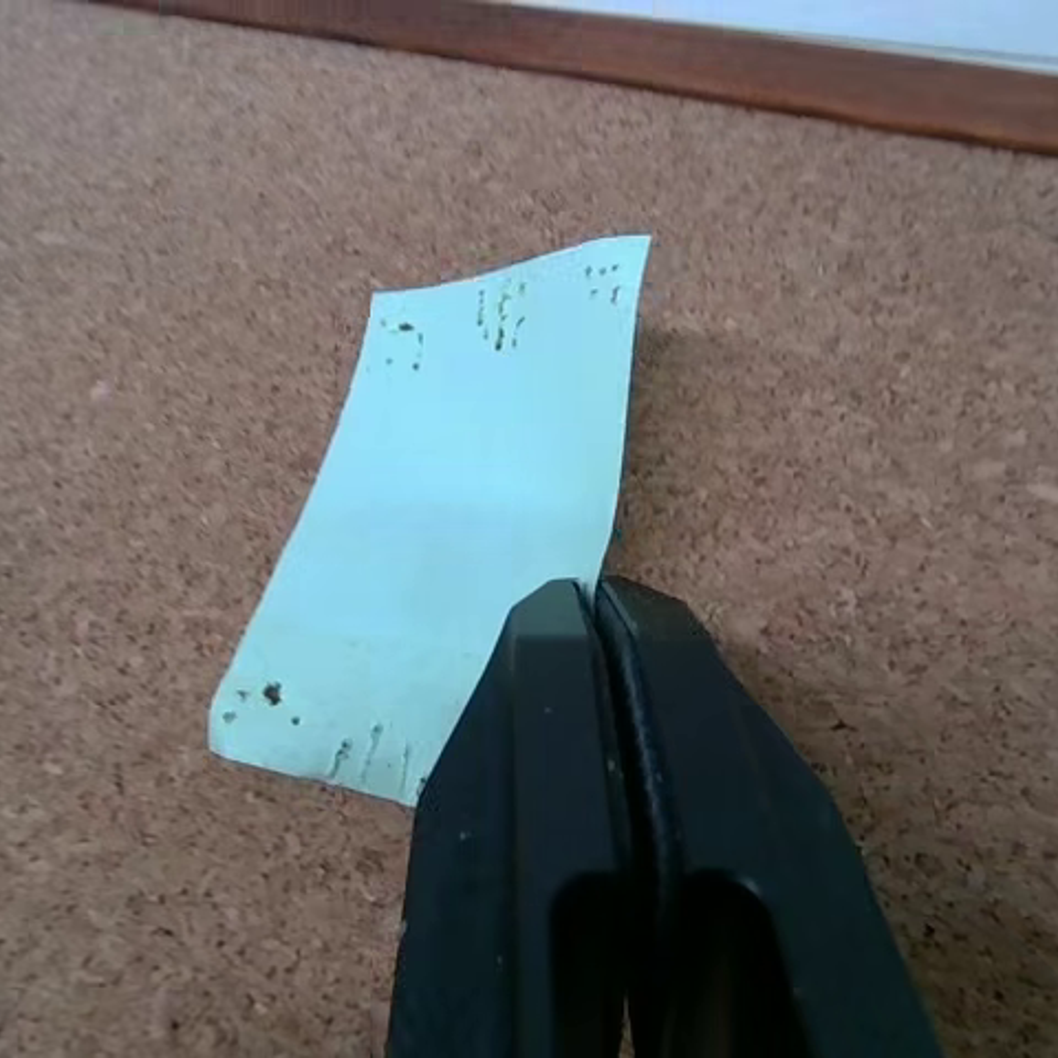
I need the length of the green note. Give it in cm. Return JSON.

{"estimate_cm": 8.0}

